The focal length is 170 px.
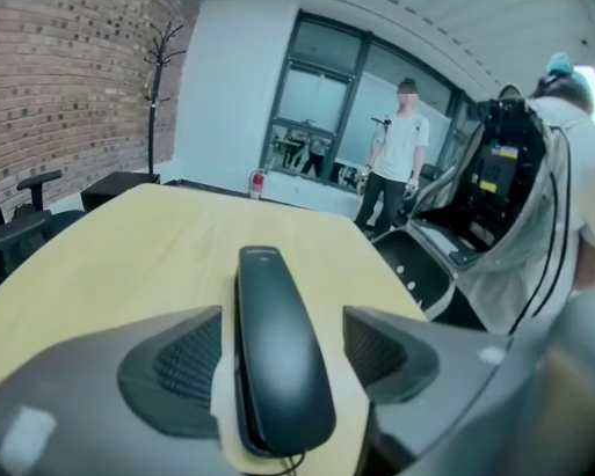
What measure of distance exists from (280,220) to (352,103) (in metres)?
2.37

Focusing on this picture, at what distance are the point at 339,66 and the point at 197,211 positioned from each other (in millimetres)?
2548

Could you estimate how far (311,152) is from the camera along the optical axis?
225.5 centimetres

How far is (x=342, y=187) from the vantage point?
8.385 ft

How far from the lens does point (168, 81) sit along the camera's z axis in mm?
1149

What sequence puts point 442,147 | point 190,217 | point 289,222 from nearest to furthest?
point 190,217, point 289,222, point 442,147

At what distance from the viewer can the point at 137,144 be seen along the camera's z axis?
115.4cm

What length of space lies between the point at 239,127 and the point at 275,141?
0.54m

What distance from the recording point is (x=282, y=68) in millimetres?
1562

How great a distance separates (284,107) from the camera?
6.175 ft

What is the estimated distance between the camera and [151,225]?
23.3 cm

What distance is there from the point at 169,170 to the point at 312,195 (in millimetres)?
1906

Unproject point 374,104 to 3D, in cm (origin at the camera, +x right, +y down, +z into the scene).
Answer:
(105.1, -175.0, 188.3)

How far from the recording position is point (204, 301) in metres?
0.17

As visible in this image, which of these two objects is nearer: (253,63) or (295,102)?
(253,63)

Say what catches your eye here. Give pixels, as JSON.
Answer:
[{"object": "handset", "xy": [275, 339]}]

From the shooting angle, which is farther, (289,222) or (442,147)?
(442,147)

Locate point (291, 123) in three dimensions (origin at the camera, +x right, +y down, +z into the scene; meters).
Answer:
(-0.058, -1.475, 1.992)
